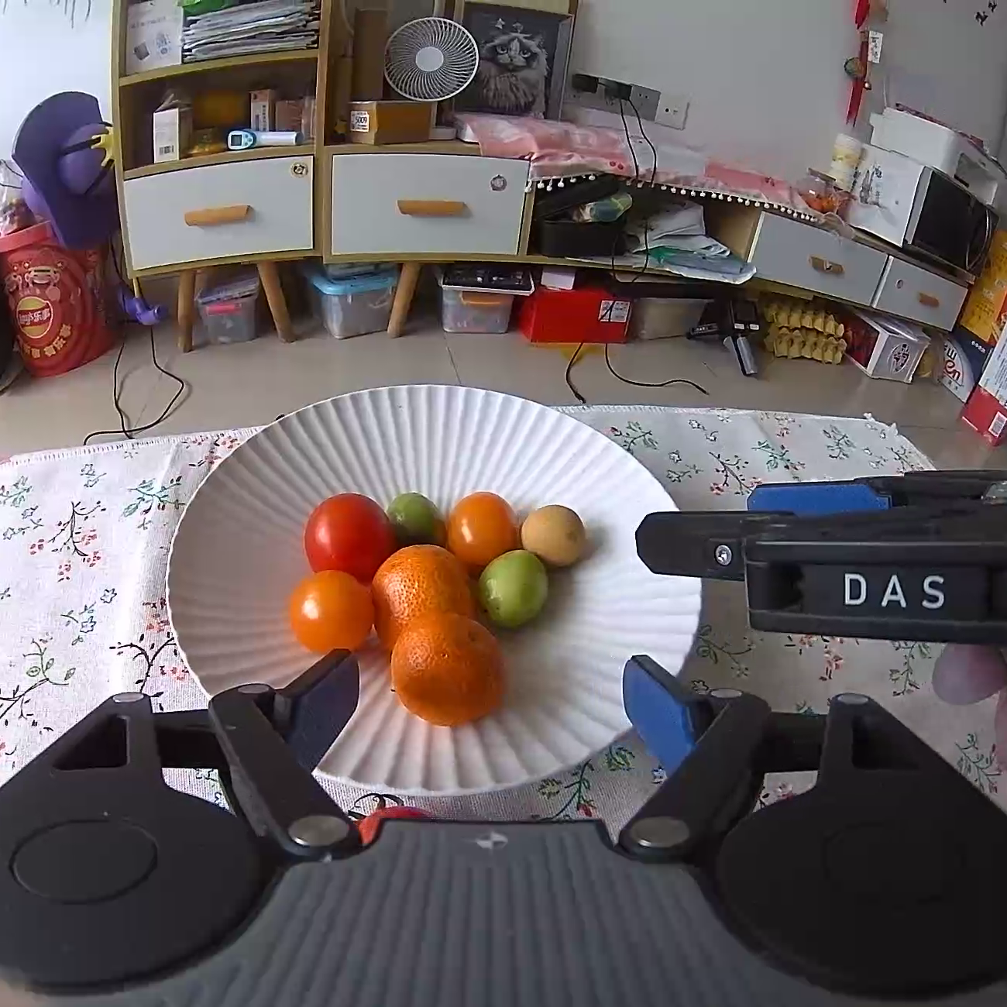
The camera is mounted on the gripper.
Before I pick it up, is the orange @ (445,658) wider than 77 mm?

No

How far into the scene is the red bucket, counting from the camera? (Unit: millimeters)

From the lens, the red bucket is about 824 mm away.

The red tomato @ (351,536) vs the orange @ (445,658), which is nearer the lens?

Depth-wise, of the red tomato @ (351,536) and the orange @ (445,658), the nearer is the orange.

